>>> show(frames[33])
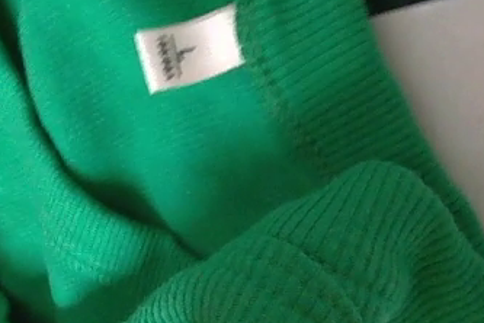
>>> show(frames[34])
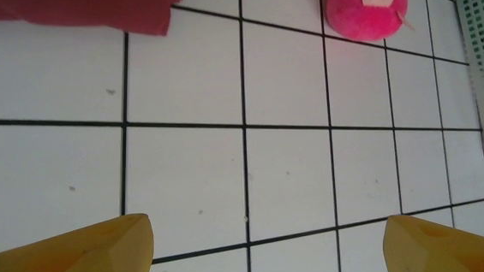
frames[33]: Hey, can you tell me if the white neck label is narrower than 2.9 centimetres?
Yes.
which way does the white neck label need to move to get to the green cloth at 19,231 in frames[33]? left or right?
left
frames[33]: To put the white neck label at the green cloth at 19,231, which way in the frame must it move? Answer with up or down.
down
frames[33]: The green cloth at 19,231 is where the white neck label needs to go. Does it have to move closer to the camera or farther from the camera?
farther
